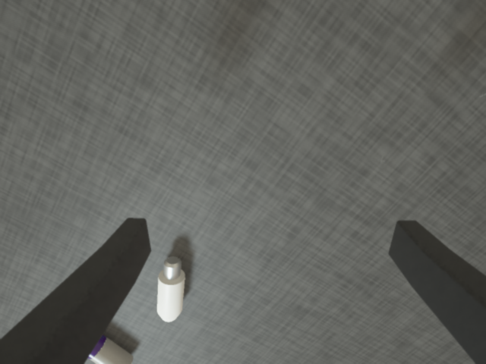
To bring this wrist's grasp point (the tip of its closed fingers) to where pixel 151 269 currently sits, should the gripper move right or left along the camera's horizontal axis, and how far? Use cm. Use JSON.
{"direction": "left", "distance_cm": 8.1}

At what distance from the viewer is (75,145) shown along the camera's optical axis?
0.18m

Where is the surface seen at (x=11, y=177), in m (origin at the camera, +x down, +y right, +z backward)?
(-0.003, -0.154, -0.187)

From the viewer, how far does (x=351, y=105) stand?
16.4 centimetres

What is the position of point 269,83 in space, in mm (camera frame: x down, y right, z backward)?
(-57, 15, -161)

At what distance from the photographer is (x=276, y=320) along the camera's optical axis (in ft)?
0.76

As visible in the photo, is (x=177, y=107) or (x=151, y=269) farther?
(x=151, y=269)

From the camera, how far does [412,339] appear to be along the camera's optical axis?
0.775 feet

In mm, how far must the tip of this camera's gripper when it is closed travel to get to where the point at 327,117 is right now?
84

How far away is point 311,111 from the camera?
16.6cm

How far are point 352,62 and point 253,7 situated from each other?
61mm

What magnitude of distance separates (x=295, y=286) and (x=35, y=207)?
0.20 m

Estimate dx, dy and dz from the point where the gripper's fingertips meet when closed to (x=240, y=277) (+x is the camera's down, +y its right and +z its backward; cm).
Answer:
(4.8, -1.3, -8.9)

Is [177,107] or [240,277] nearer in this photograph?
[177,107]

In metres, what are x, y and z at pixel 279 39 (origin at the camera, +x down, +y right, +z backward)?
(-0.077, 0.020, -0.152)

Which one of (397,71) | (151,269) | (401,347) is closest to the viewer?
(397,71)

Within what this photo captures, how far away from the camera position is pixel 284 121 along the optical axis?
0.554 feet

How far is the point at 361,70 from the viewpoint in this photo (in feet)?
0.52

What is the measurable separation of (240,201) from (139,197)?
0.07 m

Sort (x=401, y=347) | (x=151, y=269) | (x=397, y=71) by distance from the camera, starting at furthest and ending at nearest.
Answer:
(x=401, y=347)
(x=151, y=269)
(x=397, y=71)

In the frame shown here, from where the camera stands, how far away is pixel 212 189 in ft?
0.61

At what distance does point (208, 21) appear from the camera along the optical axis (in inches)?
5.88

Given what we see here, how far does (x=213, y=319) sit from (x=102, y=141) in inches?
6.44

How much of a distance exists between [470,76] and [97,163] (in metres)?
0.23

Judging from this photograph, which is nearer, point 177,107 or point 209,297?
point 177,107

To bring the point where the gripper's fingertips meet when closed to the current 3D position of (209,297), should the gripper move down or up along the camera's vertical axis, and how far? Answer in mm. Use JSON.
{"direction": "down", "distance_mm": 67}

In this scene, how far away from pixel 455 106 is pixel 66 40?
223 mm
